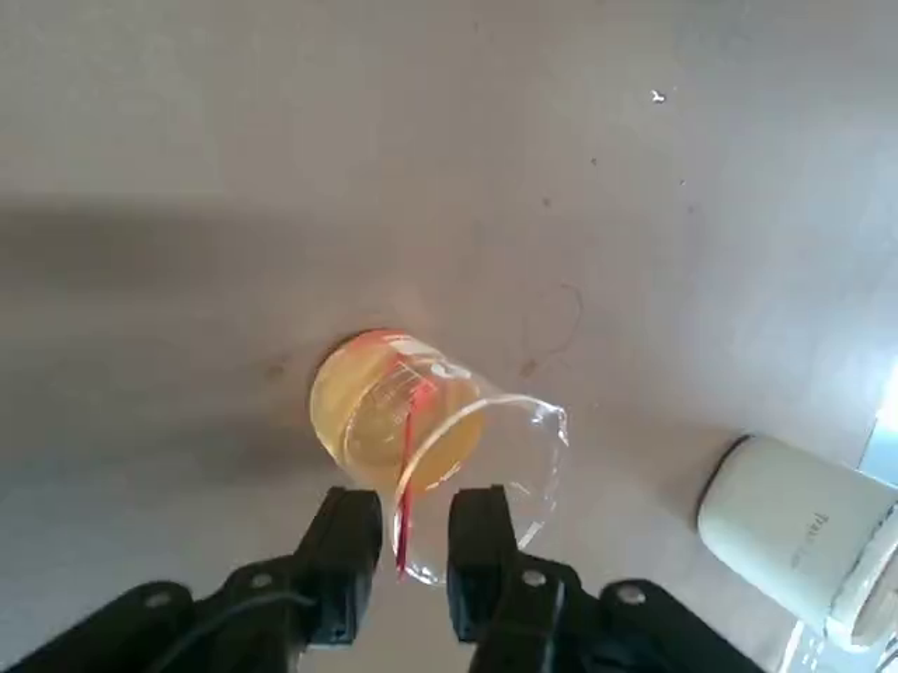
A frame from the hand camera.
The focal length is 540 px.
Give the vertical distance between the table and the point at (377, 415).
0.053 meters
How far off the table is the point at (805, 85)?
0.000 meters
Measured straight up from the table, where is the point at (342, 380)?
0.022 meters
